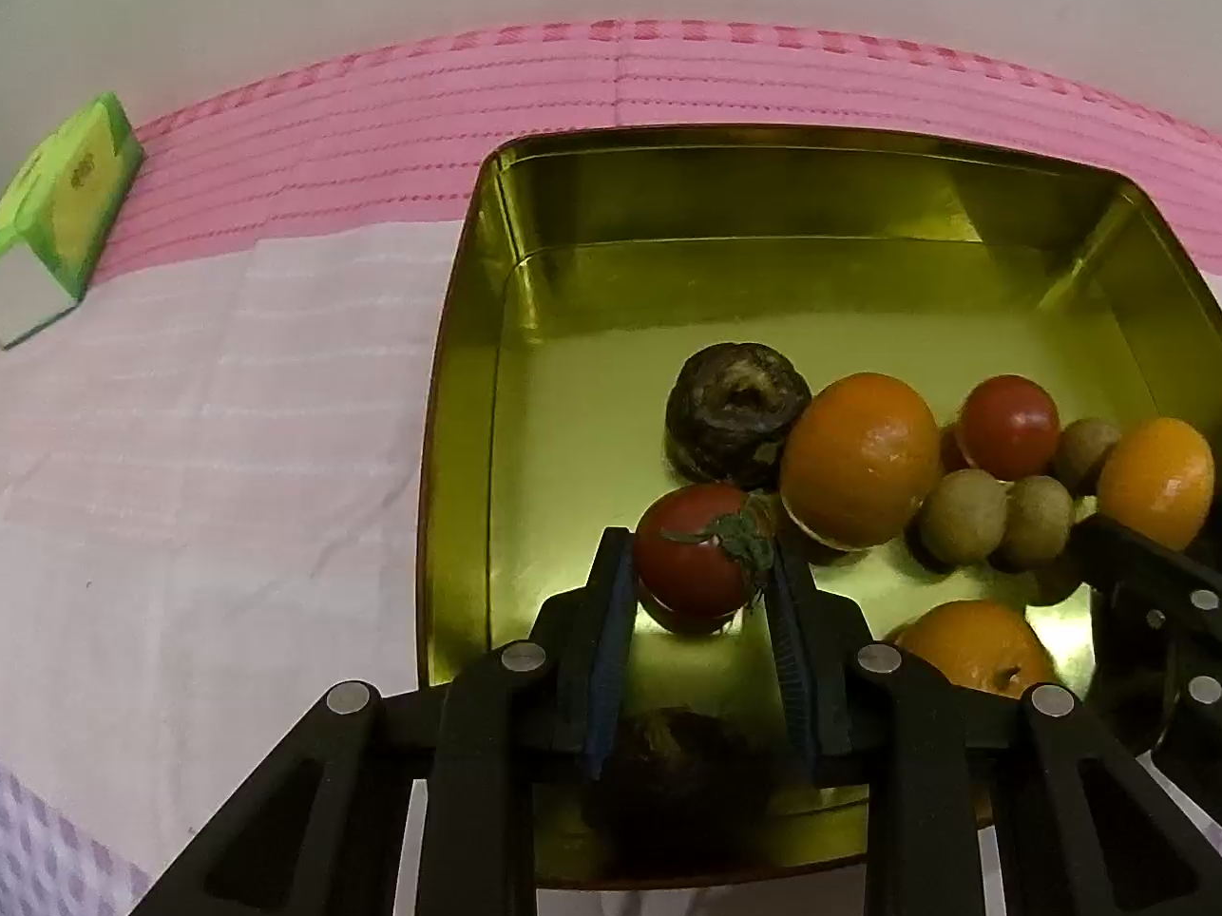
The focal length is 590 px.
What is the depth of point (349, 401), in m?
0.157
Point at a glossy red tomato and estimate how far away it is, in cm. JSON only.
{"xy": [1008, 421], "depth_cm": 13.9}
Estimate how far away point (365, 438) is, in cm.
15.2
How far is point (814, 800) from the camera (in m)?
0.111
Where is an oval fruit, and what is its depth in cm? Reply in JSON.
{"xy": [861, 468], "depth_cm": 12.3}
